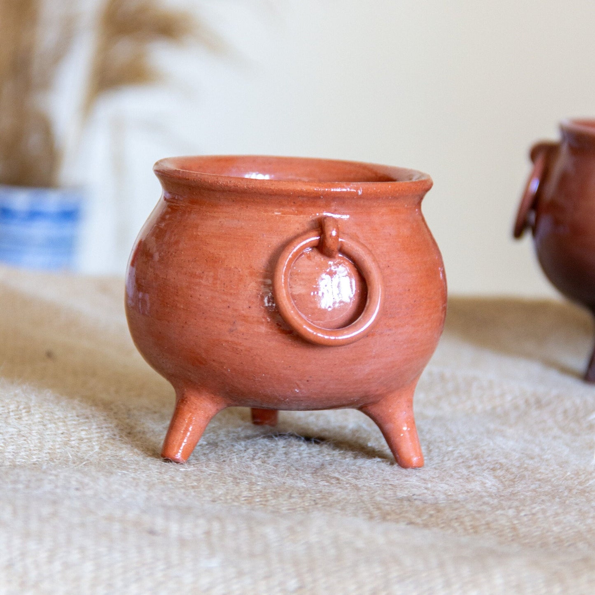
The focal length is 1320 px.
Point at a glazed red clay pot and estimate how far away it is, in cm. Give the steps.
Position in the image: (287, 292)
Edge pixels: (128, 271), (444, 313)
Size in the image = √((444 − 128)² + (313 − 271)²) = 319 px
Real size ≈ 10.4 cm
Depth = focal length × real size ÷ size in the image = 1320 × 10.4 ÷ 319 = 43.0 cm
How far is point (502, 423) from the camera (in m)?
0.54
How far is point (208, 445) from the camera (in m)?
0.47
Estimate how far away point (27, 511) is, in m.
0.39
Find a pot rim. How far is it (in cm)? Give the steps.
Position in the image: (288, 185)
Edge pixels: (153, 169), (431, 183)
Size in the image = √((431 − 153)² + (183 − 169)²) = 278 px
Real size ≈ 9.3 cm
Depth = focal length × real size ÷ size in the image = 1320 × 9.3 ÷ 278 = 44.2 cm
